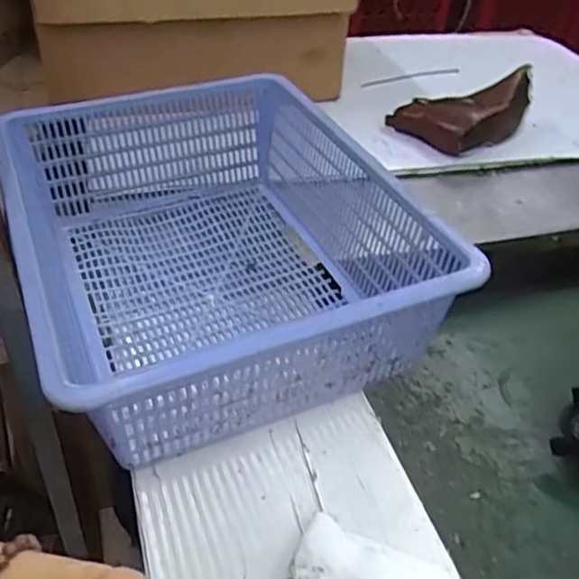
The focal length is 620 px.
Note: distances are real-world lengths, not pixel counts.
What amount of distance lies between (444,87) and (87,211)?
786 millimetres

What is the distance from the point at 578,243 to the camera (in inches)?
51.04

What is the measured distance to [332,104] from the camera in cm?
114.9

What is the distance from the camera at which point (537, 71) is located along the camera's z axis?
118.5 centimetres

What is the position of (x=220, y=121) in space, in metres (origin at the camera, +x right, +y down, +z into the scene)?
(-0.092, -0.225, 0.829)

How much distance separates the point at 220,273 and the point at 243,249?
0.054 m

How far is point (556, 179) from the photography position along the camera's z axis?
1.007 m

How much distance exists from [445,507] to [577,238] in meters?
0.910

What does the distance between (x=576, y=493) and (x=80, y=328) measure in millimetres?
524

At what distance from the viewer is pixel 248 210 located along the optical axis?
2.769ft

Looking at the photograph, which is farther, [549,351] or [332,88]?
[332,88]

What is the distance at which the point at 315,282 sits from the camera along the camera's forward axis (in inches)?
29.03

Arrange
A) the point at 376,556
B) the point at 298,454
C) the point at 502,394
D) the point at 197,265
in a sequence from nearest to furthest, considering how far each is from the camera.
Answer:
the point at 376,556
the point at 298,454
the point at 502,394
the point at 197,265

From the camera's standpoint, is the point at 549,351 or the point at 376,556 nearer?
the point at 376,556

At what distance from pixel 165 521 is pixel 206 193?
18.70 inches

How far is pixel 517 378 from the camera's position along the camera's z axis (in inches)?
28.35

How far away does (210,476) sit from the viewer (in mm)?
553

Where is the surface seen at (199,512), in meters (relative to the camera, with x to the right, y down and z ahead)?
(-0.078, 0.193, 0.536)

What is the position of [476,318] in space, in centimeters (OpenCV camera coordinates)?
(24.6, 3.9, 81.5)

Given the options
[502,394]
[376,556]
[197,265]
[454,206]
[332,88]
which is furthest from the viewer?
[332,88]

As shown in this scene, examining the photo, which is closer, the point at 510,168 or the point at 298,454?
the point at 298,454

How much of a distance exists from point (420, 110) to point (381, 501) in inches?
27.83

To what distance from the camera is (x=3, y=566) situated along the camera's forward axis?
0.335 metres
